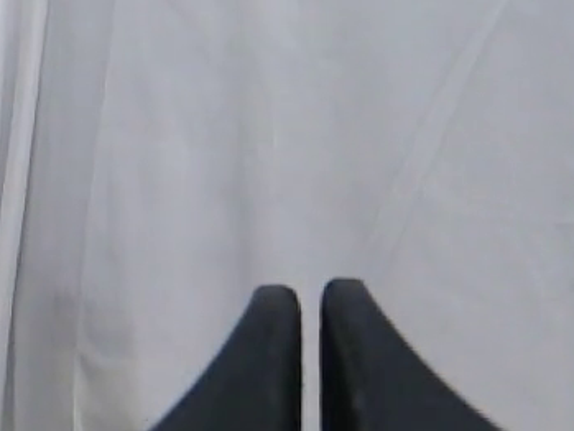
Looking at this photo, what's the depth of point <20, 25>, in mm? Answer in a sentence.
Seen from the camera, point <20, 25> lies at a depth of 1001 mm.

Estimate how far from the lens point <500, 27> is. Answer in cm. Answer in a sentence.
The depth of point <500, 27> is 81.1 cm.

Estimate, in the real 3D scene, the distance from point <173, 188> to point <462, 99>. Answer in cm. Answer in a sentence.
Between point <173, 188> and point <462, 99>, the distance is 35.1 cm.

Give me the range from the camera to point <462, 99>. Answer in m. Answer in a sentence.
From the lens, point <462, 99> is about 0.822 m away.

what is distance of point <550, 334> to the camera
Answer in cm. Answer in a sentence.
Seen from the camera, point <550, 334> lies at a depth of 77.4 cm.

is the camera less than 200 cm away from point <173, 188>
Yes.

